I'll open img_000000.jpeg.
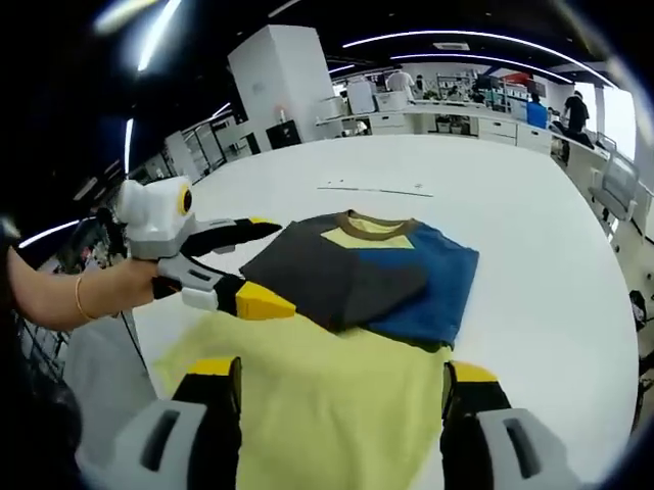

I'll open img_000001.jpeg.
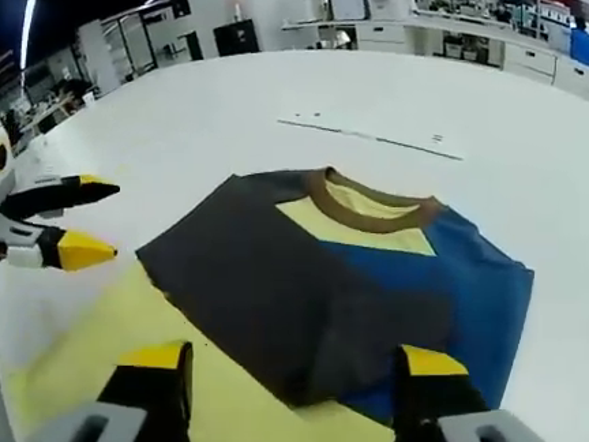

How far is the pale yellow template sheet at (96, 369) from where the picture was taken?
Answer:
about 17.7 centimetres
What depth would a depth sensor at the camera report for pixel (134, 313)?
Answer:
about 21.9 centimetres
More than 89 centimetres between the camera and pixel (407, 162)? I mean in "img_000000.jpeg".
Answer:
no
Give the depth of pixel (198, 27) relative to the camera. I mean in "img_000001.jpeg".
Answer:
about 250.6 centimetres
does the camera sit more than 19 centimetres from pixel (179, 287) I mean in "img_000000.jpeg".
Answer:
no
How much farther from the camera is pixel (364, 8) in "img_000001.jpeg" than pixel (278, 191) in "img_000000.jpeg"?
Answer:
119.3 centimetres
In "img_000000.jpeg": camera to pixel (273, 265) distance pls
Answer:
about 33.2 centimetres
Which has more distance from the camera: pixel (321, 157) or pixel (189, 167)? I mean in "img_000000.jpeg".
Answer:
pixel (189, 167)
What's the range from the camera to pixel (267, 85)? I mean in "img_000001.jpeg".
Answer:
about 65.3 centimetres
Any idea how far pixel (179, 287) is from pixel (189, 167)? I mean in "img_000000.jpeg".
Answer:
about 669.1 centimetres
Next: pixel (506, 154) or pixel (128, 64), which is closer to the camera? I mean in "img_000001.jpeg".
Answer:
pixel (506, 154)
